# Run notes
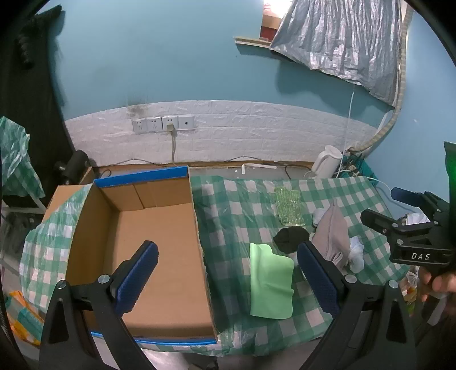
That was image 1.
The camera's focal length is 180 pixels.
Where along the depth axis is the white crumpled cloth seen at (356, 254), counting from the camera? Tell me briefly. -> Depth: 30.8 centimetres.
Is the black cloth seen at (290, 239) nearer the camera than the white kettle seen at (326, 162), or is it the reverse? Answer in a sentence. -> The black cloth is closer to the camera.
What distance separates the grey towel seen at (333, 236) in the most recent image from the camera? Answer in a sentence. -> I'd estimate 30.0 centimetres.
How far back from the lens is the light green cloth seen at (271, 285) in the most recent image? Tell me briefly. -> Estimated at 29.0 centimetres.
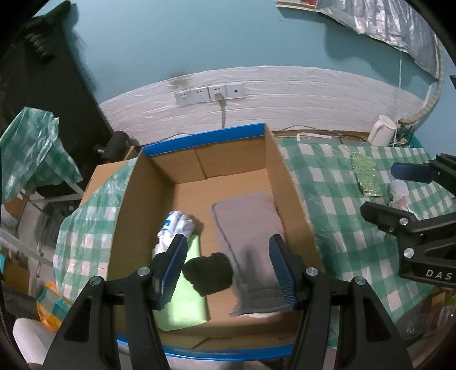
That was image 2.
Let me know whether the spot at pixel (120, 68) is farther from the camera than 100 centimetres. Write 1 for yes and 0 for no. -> 0
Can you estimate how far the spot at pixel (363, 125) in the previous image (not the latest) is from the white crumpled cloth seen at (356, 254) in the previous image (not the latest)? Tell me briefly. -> roughly 104.4 centimetres
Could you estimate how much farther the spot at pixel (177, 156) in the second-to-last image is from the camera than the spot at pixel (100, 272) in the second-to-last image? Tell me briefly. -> Looks like 73.1 centimetres.
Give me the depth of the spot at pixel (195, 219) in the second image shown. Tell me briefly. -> About 31.2 centimetres from the camera.
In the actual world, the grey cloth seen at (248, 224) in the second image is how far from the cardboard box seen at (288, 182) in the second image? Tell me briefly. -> Around 9.2 centimetres, point to point.
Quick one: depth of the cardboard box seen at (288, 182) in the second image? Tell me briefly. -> 20.4 centimetres, roughly.
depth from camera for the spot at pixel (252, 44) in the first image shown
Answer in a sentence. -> It's about 54.0 centimetres away.
